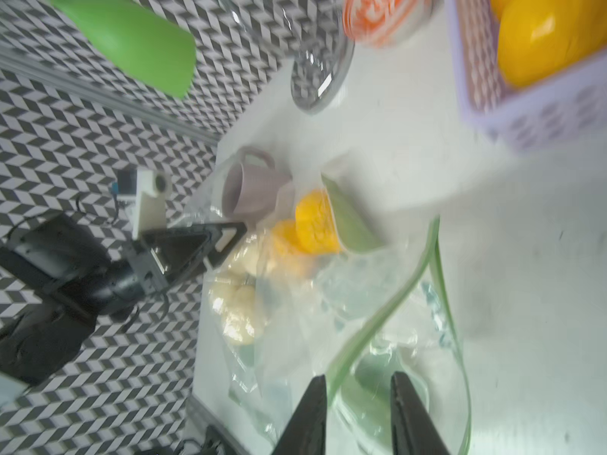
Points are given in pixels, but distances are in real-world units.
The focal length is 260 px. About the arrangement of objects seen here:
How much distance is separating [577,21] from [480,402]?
22.3cm

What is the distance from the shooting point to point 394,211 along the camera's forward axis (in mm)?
249

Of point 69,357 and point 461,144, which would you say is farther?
point 69,357

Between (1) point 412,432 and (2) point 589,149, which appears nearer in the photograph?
(1) point 412,432

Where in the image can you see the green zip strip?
[374, 322]

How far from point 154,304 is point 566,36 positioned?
864 millimetres

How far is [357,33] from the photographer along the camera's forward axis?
272 millimetres

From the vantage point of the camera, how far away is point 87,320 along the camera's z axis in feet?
1.11

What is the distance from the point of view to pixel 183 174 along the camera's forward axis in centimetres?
82.5

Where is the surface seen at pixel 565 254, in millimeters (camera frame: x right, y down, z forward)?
(168, 16, 143)

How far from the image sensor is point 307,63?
1.262 feet

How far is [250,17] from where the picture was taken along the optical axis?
0.48 m

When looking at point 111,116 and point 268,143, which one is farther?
point 111,116

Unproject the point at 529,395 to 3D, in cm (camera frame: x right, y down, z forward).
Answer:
(14.9, 10.3, 14.7)

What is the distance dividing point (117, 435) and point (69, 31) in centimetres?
84.2

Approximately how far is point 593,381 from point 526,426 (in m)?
0.05

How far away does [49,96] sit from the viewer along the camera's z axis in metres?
0.68

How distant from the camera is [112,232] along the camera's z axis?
720mm
